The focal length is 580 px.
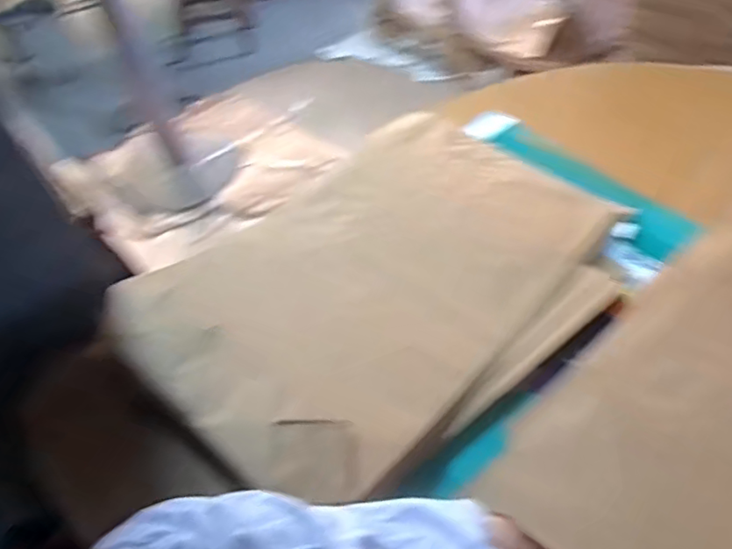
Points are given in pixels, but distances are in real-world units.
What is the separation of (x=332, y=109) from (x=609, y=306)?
158.6cm

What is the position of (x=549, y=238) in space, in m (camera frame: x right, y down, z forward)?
(0.246, -0.048, 0.777)

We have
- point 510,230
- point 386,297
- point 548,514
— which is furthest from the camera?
point 510,230

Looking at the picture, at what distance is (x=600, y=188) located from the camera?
3.207ft

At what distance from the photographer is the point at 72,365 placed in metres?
0.660

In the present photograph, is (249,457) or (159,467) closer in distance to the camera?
(249,457)

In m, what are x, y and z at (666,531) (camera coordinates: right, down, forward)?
(0.274, 0.235, 0.526)

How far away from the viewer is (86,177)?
182.0cm

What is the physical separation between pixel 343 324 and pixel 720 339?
430mm

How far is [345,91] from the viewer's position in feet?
6.991

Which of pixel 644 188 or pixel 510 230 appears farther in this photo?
pixel 644 188

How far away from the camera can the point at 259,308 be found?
664 mm

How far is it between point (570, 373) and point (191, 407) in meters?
0.406

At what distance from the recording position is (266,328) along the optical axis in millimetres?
640

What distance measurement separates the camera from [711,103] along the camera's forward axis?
967mm

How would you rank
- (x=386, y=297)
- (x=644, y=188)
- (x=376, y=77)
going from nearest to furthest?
(x=386, y=297) < (x=644, y=188) < (x=376, y=77)

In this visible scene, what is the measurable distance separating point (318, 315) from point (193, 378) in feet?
0.502

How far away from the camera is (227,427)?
1.788ft

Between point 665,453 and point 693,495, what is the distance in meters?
0.043

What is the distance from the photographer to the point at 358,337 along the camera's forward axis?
650 millimetres

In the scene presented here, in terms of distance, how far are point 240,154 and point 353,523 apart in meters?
1.675

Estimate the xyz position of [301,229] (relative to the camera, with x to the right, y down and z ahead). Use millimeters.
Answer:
(-89, -62, 796)

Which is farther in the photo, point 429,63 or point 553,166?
point 429,63
